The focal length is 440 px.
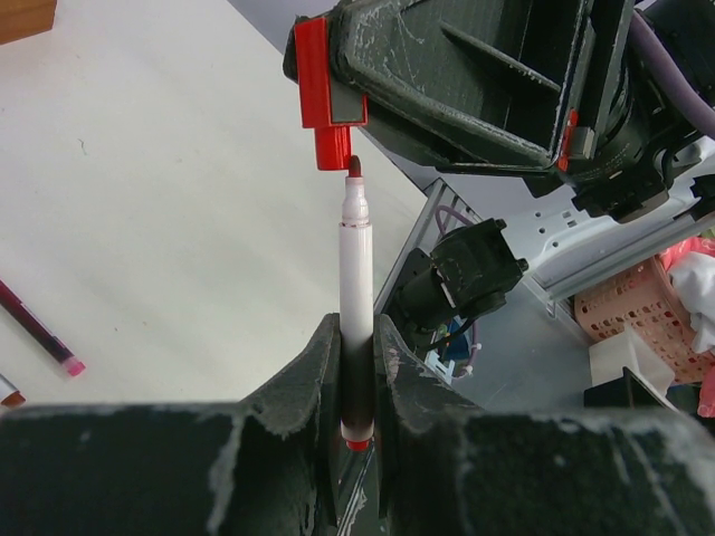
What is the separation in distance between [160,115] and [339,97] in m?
0.42

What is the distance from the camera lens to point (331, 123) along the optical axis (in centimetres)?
9.9

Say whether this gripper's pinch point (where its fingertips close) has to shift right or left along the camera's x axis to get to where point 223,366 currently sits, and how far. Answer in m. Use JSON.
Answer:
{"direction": "left", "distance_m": 0.112}

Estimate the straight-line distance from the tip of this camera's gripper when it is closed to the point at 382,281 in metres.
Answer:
0.38

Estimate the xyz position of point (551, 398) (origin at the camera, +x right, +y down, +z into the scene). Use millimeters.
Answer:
(273, 191, 633)

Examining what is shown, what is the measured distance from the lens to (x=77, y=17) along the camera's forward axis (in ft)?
1.45

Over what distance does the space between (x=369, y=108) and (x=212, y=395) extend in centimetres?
29.1

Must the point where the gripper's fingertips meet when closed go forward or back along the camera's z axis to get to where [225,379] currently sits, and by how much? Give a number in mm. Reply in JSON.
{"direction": "forward", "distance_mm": 202}

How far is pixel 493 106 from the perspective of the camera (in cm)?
13.3

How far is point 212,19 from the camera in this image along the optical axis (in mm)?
582

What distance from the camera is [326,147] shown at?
0.338ft

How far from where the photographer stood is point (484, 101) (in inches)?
5.09

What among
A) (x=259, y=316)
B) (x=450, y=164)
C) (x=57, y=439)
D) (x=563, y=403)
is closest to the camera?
(x=57, y=439)

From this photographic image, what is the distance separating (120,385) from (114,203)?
156 millimetres

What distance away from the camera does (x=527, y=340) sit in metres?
0.68

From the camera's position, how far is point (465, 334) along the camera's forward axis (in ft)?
1.89

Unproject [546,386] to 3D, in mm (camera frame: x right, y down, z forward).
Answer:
(270, 177, 642)

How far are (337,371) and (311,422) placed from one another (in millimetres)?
36

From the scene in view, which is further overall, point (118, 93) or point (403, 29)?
point (118, 93)

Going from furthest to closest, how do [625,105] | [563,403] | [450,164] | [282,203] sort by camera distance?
1. [563,403]
2. [282,203]
3. [625,105]
4. [450,164]

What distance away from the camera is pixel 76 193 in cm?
34.9

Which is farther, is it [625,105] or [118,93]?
[118,93]

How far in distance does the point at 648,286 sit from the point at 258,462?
2.703 ft

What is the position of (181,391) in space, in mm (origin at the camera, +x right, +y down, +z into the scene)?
(-138, 93, 326)

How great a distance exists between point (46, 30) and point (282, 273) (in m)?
0.32

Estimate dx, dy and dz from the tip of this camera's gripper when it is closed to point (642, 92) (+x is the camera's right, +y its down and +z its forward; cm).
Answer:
(13.5, -10.2, 5.5)

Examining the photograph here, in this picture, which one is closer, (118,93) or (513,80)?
(513,80)
